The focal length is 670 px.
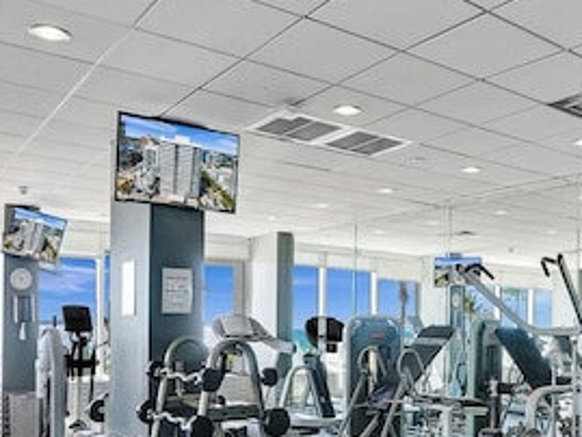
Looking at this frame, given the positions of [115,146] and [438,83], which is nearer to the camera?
[438,83]

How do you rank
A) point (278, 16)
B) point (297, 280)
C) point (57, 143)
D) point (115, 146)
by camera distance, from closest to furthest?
point (278, 16)
point (115, 146)
point (57, 143)
point (297, 280)

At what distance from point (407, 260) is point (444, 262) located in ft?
12.8

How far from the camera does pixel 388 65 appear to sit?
12.9 feet

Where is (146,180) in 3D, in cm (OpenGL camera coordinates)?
(-95, 22, -482)

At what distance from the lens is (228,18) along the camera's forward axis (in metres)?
3.50

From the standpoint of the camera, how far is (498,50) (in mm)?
3612

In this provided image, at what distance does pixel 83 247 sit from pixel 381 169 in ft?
17.9

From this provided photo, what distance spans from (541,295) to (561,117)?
399 inches

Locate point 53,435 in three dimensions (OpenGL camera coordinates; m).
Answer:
(-1.70, -1.60, -4.96)

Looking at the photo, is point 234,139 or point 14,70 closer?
point 14,70

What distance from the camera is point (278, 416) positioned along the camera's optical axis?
3.60m

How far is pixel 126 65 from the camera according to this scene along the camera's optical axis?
4.16m

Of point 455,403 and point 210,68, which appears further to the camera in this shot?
point 455,403

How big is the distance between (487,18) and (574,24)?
43cm

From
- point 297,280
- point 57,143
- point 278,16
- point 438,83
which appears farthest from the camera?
point 297,280

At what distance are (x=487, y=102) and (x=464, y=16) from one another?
1243mm

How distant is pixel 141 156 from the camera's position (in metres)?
4.86

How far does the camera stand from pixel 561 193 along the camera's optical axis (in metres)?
7.00

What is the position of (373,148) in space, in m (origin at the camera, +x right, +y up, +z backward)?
(0.71, 0.56, -5.66)

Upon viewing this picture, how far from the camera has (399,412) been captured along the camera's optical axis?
595cm

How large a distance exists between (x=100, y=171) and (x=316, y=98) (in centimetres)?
307

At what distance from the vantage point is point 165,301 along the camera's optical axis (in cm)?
495
